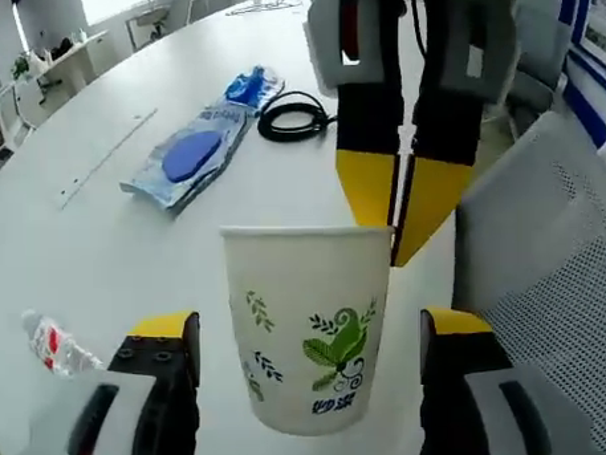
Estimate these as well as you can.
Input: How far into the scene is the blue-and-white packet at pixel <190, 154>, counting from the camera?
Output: 37.4 cm
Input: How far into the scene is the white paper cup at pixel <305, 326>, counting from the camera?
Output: 8.3 cm
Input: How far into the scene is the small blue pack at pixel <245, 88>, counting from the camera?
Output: 44.8 cm
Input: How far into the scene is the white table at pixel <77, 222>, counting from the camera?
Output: 32.7 cm
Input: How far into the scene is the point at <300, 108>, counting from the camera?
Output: 43.2 cm
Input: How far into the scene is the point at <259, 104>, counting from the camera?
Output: 44.6 cm
